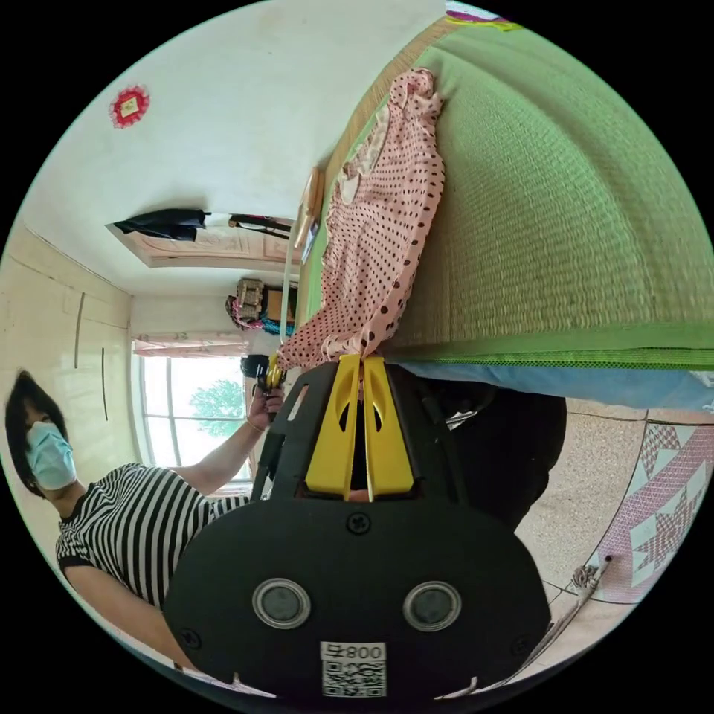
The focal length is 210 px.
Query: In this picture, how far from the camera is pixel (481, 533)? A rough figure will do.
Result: approx. 4 centimetres
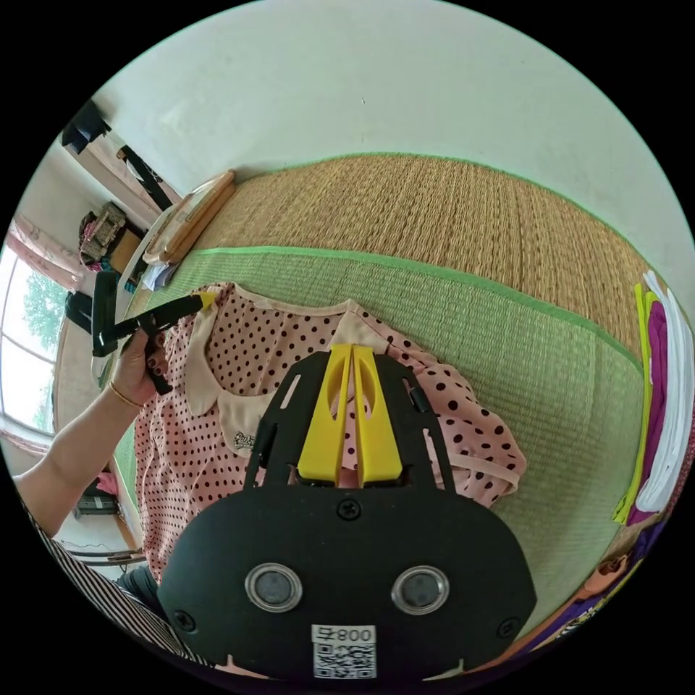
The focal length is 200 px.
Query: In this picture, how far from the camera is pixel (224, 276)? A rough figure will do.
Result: approx. 33 centimetres
